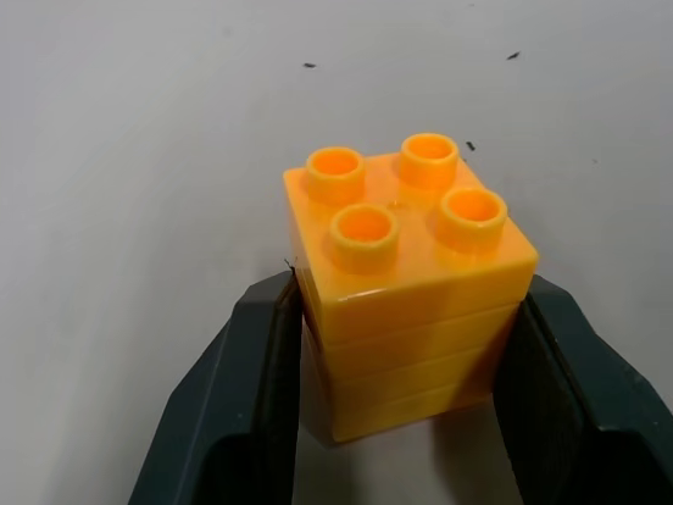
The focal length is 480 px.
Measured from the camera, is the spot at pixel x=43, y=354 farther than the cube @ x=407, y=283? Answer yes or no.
Yes
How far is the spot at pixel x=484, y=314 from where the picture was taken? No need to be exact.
0.07 meters
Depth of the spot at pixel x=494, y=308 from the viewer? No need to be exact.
0.07 meters
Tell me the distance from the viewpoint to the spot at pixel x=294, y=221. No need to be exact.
0.08 meters
